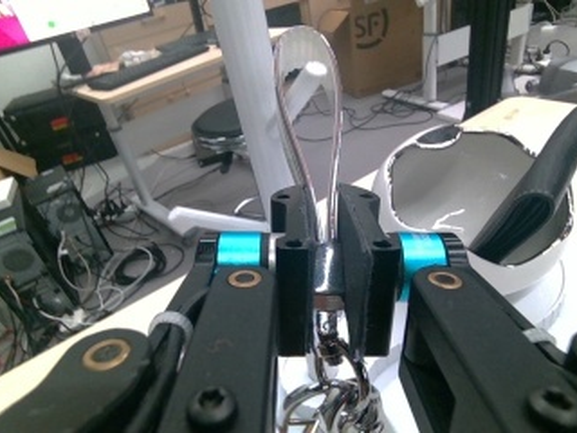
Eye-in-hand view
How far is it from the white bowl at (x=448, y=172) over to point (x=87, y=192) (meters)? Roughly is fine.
2.0
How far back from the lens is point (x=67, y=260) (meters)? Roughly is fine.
1.4
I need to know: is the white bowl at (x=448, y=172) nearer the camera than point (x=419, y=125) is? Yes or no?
Yes
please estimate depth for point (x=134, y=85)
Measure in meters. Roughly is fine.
1.2
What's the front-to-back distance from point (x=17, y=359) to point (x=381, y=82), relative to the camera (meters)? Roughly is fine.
1.2
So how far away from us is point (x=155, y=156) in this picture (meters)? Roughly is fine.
2.3
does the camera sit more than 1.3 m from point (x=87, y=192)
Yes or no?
Yes
